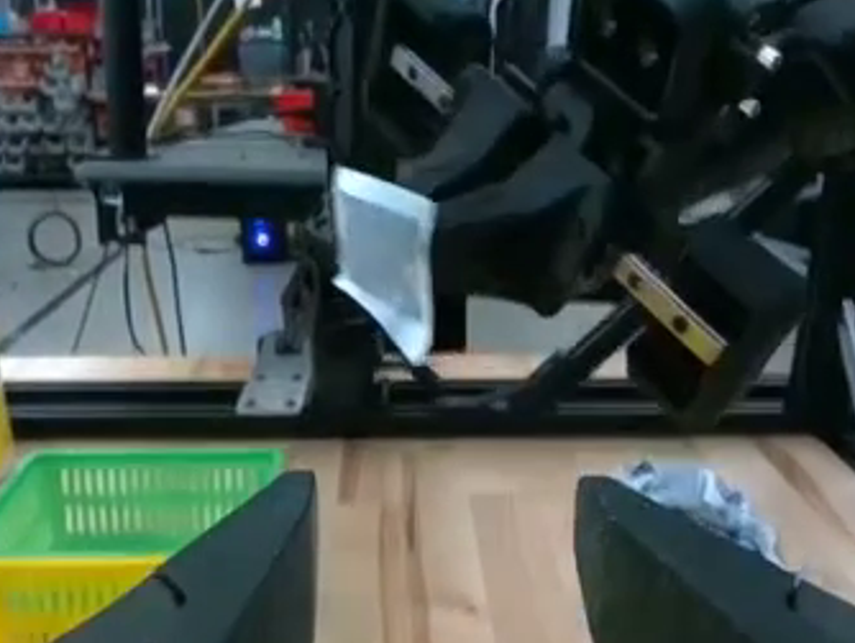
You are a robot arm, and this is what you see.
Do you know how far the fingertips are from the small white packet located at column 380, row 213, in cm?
It measures 12.8 centimeters.
